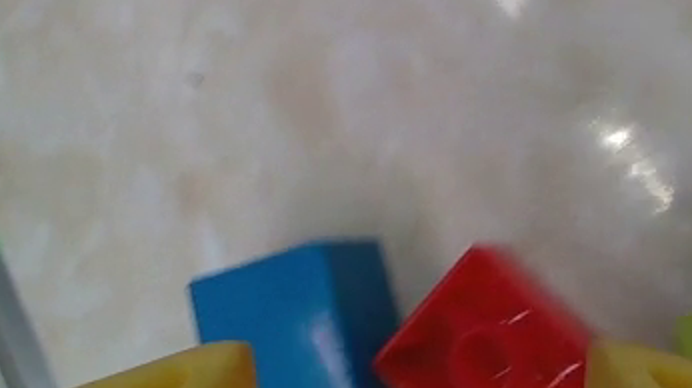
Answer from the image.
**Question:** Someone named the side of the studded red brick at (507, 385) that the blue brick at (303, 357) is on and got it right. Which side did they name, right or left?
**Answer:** Left.

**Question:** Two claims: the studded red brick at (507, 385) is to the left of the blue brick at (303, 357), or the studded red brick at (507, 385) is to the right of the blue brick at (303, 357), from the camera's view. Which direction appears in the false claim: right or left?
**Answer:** Left.

